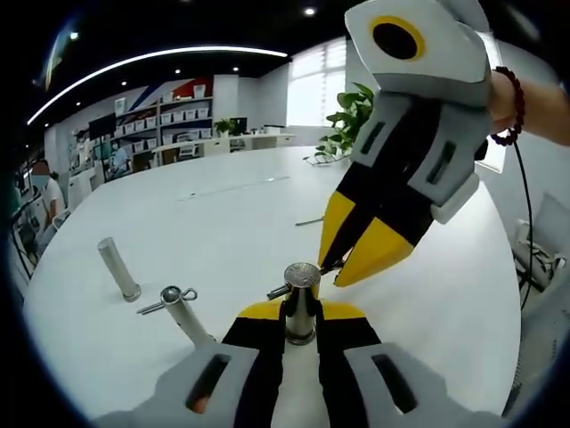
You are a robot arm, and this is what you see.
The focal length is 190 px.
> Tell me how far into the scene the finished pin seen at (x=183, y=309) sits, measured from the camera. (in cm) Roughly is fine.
8
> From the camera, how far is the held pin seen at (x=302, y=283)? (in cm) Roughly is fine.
10
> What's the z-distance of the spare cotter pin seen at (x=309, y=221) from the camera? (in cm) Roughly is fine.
29
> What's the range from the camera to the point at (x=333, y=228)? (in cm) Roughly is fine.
11
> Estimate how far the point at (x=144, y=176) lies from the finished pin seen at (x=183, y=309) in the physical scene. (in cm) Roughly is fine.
77
